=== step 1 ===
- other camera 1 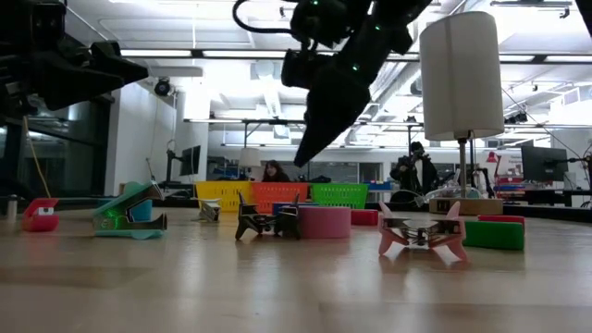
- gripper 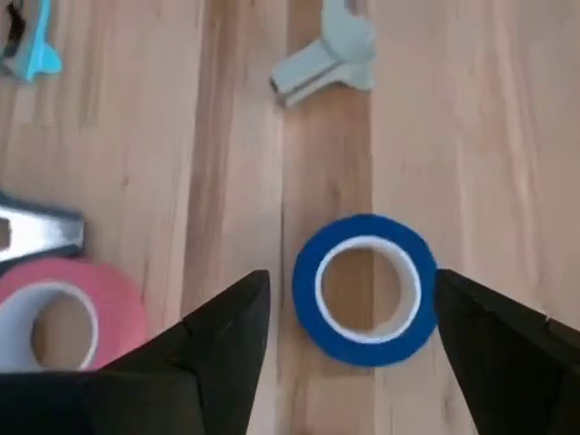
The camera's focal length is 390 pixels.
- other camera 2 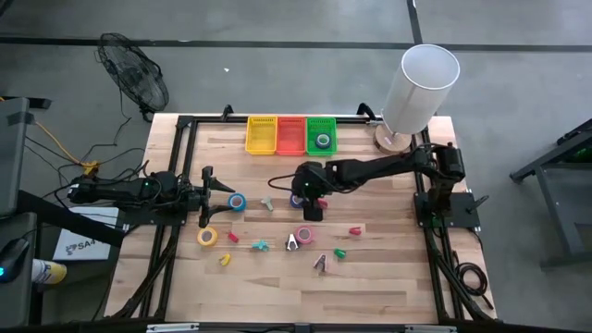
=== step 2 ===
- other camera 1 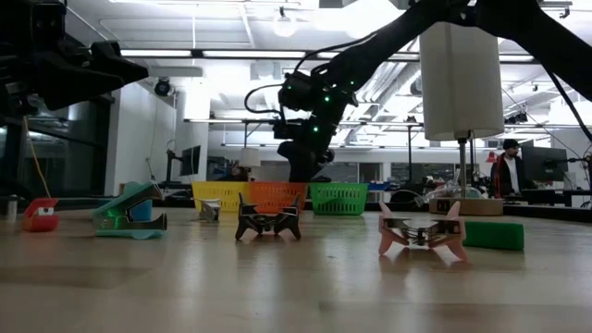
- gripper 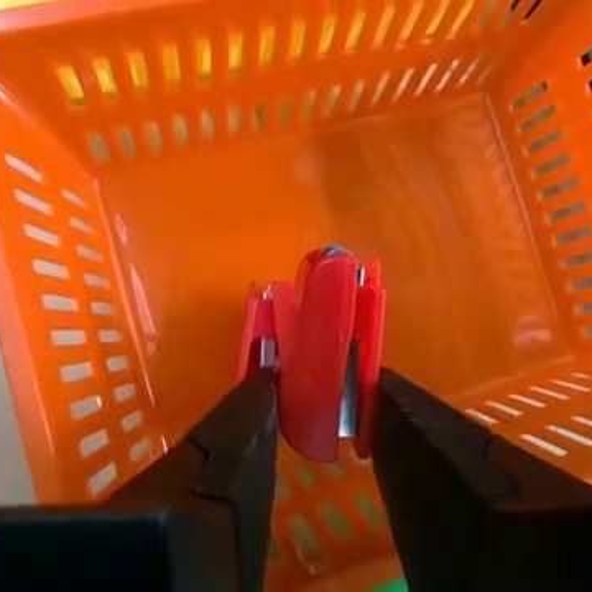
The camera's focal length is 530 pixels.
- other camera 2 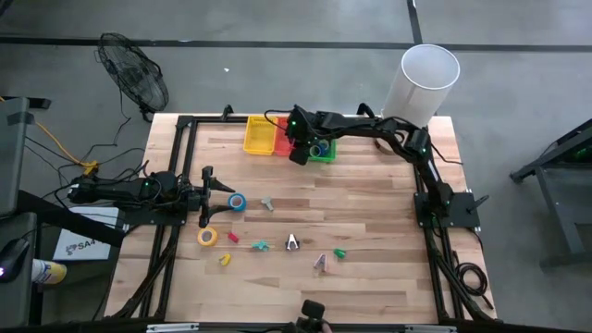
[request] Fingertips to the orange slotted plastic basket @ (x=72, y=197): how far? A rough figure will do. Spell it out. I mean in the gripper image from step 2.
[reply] Seven centimetres.
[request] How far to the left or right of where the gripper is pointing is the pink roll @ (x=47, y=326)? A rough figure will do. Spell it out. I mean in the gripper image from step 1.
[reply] Left by thirteen centimetres.
